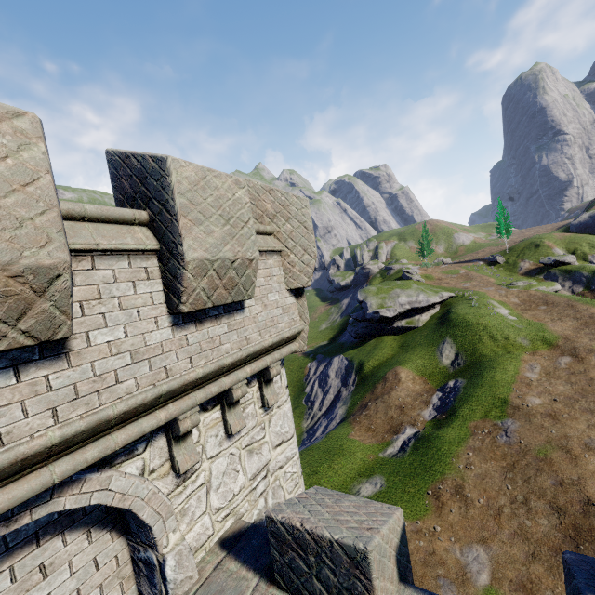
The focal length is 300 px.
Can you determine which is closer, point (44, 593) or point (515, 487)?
point (44, 593)

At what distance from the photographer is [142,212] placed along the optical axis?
11.8ft

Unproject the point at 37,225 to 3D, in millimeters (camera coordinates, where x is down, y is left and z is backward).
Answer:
(-547, 1972, -2258)

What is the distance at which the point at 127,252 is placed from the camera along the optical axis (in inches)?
132

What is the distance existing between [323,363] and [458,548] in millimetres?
33828

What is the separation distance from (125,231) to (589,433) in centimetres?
2807

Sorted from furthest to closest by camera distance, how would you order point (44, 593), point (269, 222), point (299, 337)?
point (299, 337) → point (269, 222) → point (44, 593)

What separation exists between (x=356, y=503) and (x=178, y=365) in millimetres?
3041

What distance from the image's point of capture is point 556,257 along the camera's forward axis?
4666 cm

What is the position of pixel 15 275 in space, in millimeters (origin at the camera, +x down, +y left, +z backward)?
(-158, 2040, -2150)

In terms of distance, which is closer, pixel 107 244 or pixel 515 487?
pixel 107 244

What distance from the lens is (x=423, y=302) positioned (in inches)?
1662

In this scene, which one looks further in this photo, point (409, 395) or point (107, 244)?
point (409, 395)

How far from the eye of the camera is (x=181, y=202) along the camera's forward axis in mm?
3414

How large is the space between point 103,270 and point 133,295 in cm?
40

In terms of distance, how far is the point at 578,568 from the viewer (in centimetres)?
280

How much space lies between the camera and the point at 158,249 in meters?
3.60

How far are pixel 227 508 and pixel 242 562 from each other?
81 centimetres

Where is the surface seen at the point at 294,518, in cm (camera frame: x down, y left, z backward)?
(260, 4, -350)

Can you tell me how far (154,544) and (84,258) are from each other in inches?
142

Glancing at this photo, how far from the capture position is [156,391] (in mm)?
3406

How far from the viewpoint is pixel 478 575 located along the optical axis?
14.4m

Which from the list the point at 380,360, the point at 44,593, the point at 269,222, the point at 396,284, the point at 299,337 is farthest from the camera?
the point at 396,284
